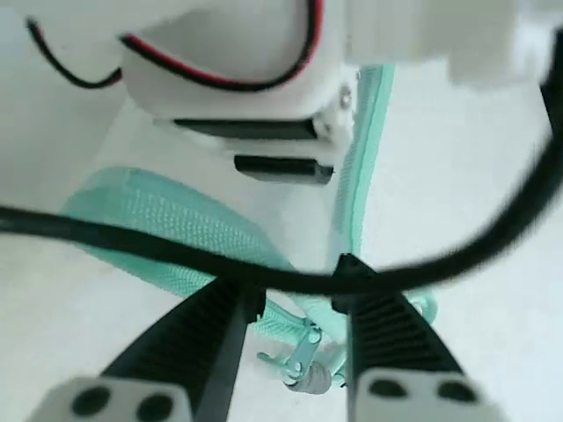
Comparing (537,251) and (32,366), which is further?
(537,251)

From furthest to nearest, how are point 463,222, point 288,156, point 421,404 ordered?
point 463,222
point 288,156
point 421,404

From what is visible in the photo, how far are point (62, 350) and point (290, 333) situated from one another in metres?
0.11

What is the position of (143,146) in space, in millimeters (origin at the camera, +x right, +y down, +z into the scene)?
(-78, -34, 210)

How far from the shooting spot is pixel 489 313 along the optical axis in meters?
0.35

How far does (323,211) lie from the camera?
0.852 ft

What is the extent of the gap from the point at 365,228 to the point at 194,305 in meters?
0.19

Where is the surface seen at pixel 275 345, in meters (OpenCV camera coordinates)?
(-0.009, 0.079, 0.234)

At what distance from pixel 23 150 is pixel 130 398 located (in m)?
0.15

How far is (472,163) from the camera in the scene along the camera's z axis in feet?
1.16

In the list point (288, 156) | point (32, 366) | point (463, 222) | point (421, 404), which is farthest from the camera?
point (463, 222)

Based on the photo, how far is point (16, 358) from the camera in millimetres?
171

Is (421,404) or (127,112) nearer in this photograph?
(421,404)

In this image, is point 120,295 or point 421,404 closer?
point 421,404

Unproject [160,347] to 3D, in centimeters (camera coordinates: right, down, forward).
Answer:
(-3.0, 3.1, 9.0)

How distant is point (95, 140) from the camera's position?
0.20 meters

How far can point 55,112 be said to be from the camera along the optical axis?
189mm

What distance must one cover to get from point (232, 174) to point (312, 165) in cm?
12.0

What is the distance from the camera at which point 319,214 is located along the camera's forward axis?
258mm

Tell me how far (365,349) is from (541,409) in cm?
39.4

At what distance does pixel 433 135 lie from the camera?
0.33 meters

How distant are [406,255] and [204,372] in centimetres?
24.0

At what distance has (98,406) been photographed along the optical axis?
7.1 cm
